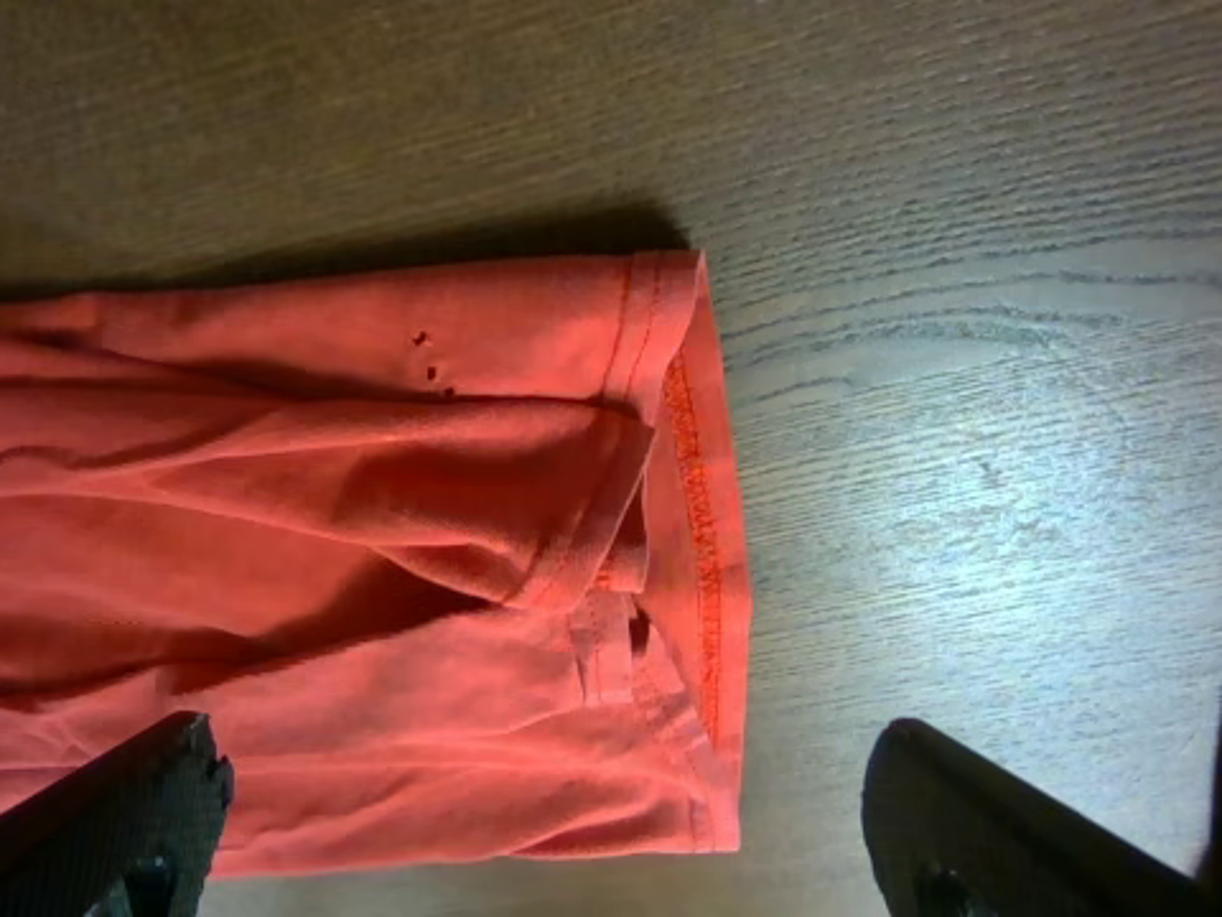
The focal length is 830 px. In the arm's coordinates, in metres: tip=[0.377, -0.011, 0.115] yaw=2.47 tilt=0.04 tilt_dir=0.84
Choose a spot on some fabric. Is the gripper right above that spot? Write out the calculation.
Fabric: pixel (332, 510)
Spot straight below the gripper: (546, 400)
Gap right in the image: about -0.053 m
Gap up in the image: about -0.030 m
Image right, in the arm's axes = (cos(yaw), sin(yaw)) = (cos(2.47), sin(2.47)) = (-0.783, 0.622)
Image up, in the arm's axes = (-sin(yaw), cos(yaw)) = (-0.622, -0.783)
Move = gap right * image right + gap up * image up = -0.053 * (-0.783, 0.622) + (-0.030) * (-0.622, -0.783) = (0.060, -0.009) m
New position = tip + move = (0.377, -0.011) + (0.060, -0.009) = (0.437, -0.020) m
Length of the move = sqrt(0.060^2 + (-0.009)^2) = 0.061 m
Lined up (within 0.02 m)? 0.061 >= 0.02, so no
